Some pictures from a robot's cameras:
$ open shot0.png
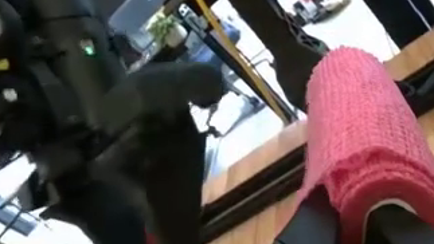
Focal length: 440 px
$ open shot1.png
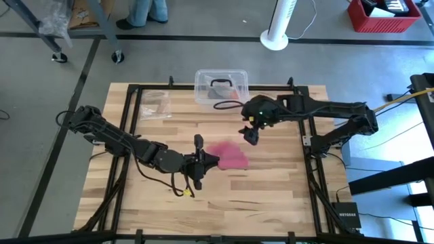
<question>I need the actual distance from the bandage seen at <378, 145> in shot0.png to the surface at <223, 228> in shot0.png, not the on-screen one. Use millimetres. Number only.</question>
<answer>661</answer>
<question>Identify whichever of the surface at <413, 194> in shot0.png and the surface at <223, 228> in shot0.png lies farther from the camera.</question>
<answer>surface at <223, 228> in shot0.png</answer>
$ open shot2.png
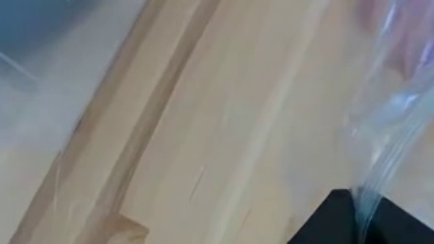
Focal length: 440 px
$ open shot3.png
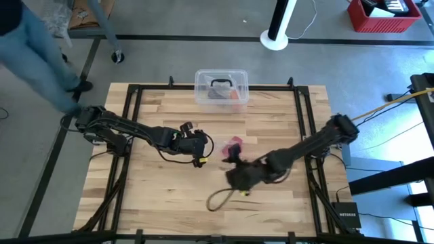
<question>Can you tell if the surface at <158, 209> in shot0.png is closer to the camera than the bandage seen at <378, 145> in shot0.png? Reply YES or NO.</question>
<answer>NO.</answer>
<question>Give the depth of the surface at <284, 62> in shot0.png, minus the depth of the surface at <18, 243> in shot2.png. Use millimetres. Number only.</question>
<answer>235</answer>
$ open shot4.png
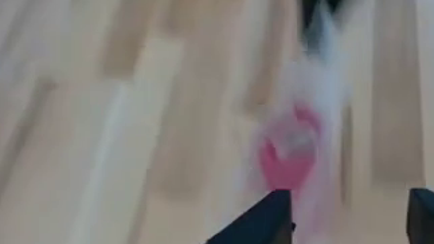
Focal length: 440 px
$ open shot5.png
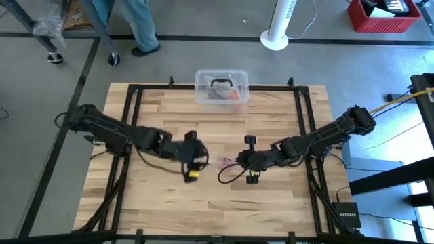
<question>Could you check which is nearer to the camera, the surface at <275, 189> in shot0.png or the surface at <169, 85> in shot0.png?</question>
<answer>surface at <169, 85> in shot0.png</answer>
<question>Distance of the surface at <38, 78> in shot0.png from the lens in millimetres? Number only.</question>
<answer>246</answer>
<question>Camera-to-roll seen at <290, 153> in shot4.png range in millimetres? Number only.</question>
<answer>359</answer>
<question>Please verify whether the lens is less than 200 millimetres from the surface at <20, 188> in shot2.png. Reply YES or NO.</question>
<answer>NO.</answer>
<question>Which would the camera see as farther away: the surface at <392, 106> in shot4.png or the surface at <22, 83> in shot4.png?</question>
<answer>surface at <22, 83> in shot4.png</answer>
